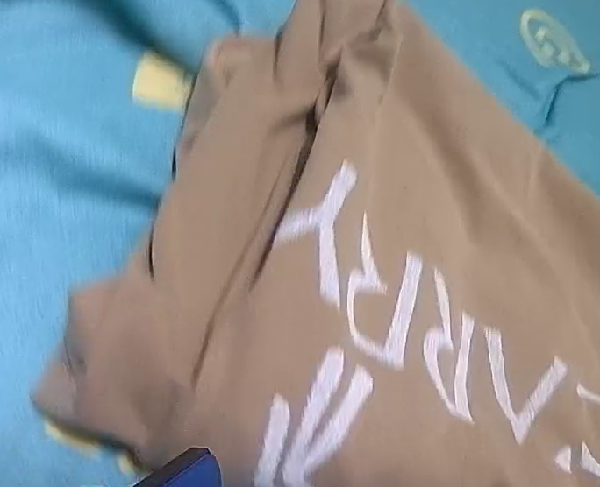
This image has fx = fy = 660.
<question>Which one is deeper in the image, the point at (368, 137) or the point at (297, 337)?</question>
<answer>The point at (368, 137).</answer>
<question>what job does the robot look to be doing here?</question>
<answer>handling or folding a garment</answer>
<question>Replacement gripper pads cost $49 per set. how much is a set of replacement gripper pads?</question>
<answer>A set of replacement gripper pads costs $49.</answer>
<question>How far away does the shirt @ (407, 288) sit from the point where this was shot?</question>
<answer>About 8.1 inches.</answer>
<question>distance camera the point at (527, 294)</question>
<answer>About 9.9 inches.</answer>
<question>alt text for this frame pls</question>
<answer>A crumpled brown garment with white lettering lies on a blue patterned cloth.</answer>
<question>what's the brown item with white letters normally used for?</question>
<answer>wearing as clothing</answer>
